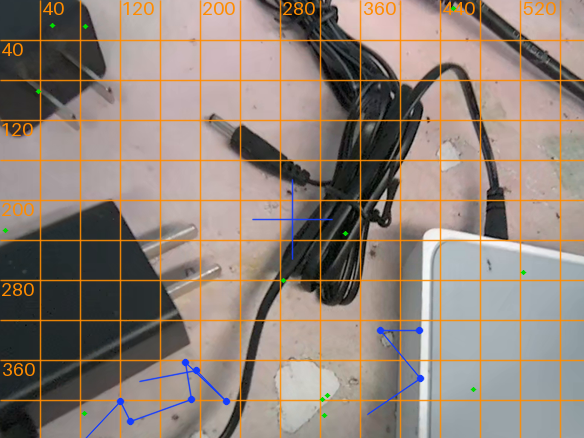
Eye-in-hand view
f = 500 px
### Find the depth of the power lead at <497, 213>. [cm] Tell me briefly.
Close to 16.4 cm.

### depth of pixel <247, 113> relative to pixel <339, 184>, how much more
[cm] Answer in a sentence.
Pixel <247, 113> is farther by 3.3 cm.

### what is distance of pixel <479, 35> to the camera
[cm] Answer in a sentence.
I'd estimate 22.0 cm.

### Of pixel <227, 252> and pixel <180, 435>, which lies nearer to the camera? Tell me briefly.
Pixel <180, 435>, I think.

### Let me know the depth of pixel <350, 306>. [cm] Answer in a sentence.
Pixel <350, 306> sits about 16.0 cm away.

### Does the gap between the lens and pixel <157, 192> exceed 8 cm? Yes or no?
yes

